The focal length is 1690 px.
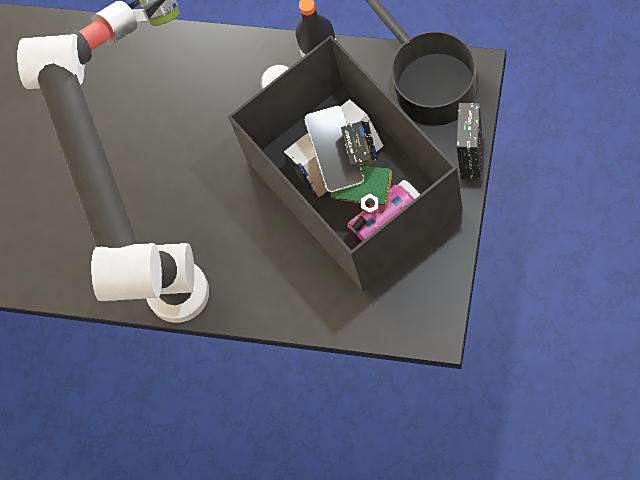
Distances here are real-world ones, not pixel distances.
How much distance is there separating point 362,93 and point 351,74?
53 millimetres

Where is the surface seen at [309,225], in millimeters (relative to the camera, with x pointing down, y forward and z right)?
(-29, 3353, -21)

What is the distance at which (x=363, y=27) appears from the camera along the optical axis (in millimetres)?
4600

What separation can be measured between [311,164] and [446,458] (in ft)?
3.66

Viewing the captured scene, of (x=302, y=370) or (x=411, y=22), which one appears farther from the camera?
(x=411, y=22)

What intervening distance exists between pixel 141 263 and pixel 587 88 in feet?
6.24

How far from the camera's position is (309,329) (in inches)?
131.39

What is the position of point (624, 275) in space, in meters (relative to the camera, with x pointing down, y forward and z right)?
(0.090, 4.262, 0.769)

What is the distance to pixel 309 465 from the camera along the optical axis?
4195 mm

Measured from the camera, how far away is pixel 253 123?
11.035ft

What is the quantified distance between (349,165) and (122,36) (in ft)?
1.66

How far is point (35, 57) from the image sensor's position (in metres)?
3.15

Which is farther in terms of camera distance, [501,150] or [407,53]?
[501,150]

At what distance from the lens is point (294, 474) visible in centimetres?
419.2

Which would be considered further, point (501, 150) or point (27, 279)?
point (501, 150)

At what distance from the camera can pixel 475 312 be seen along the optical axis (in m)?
4.28

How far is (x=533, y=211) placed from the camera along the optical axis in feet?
14.28
